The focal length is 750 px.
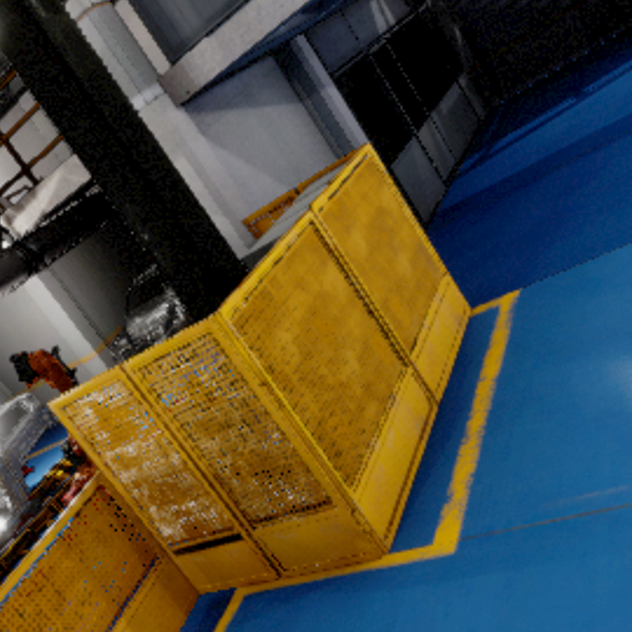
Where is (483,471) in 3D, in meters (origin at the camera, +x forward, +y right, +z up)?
(5.96, 1.24, -1.22)

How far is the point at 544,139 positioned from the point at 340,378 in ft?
30.5

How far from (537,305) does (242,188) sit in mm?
4027

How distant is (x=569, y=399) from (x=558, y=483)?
1.04 m

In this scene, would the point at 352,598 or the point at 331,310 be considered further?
the point at 331,310

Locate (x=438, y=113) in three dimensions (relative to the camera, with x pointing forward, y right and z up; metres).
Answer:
(16.43, 2.39, 4.13)

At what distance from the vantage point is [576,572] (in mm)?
4541

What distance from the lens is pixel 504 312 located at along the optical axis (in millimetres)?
8390

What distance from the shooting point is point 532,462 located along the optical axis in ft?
18.8

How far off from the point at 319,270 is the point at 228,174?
3.47m

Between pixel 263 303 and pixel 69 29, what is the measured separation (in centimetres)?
245

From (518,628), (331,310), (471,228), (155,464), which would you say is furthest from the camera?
(471,228)

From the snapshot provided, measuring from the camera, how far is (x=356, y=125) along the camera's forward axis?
12761mm

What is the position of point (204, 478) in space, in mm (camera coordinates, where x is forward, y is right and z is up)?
(5868, -918, -1318)

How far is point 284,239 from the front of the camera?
244 inches

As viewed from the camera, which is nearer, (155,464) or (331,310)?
(155,464)

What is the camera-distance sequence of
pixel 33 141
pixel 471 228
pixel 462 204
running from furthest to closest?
pixel 33 141, pixel 462 204, pixel 471 228

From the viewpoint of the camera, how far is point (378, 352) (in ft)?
22.4

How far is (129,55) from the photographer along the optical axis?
8.78 m

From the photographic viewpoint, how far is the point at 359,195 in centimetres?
776

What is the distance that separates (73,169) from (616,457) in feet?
25.2

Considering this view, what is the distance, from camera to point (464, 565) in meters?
5.10

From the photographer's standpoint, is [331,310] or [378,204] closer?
[331,310]
